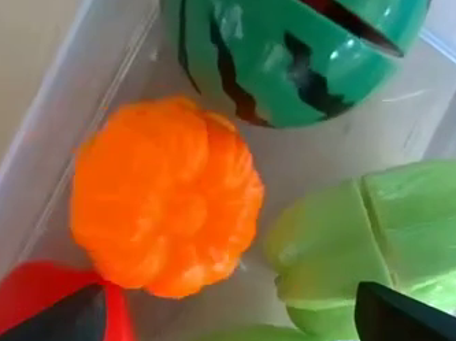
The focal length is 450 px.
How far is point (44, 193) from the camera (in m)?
0.140
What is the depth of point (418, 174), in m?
0.124
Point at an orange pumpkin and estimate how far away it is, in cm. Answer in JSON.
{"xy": [167, 188], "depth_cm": 10.4}
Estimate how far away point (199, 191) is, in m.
0.106
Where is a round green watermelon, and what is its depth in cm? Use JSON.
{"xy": [292, 44], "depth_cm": 9.3}
